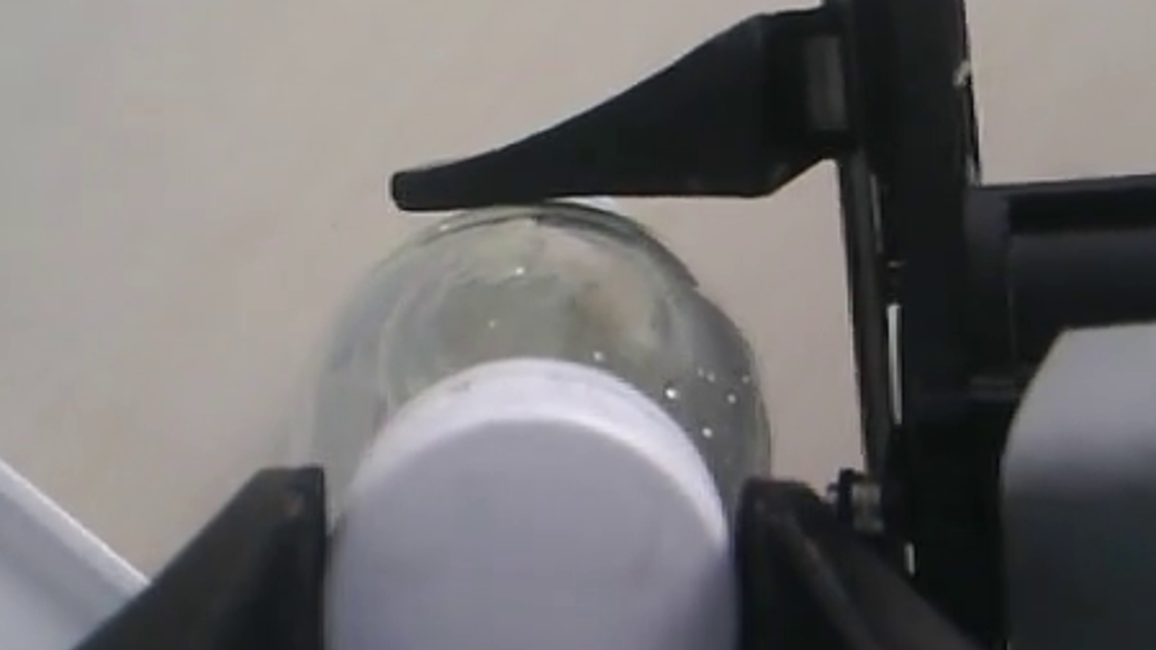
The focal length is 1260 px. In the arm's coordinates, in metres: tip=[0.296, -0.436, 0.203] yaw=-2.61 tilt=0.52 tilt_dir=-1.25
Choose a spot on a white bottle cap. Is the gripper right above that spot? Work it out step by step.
White bottle cap: at (530, 566)
Going straight down, the gripper lands at: (432, 478)
Offset right in the image ~ -0.003 m
Offset up in the image ~ 0.002 m
Image right, in the arm's axes = (cos(yaw), sin(yaw)) = (cos(-2.61), sin(-2.61)) = (-0.862, -0.507)
Image up, in the arm's axes = (-sin(yaw), cos(yaw)) = (0.507, -0.862)
Move = offset right * image right + offset up * image up = -0.003 * (-0.862, -0.507) + 0.002 * (0.507, -0.862) = (0.004, 0.000) m
New position = tip + move = (0.296, -0.436) + (0.004, 0.000) = (0.300, -0.436) m
Distance to move = sqrt(0.004**2 + 0.000**2) = 0.004 m
Lined up (within 0.02 m)? 0.004 < 0.02, so yes
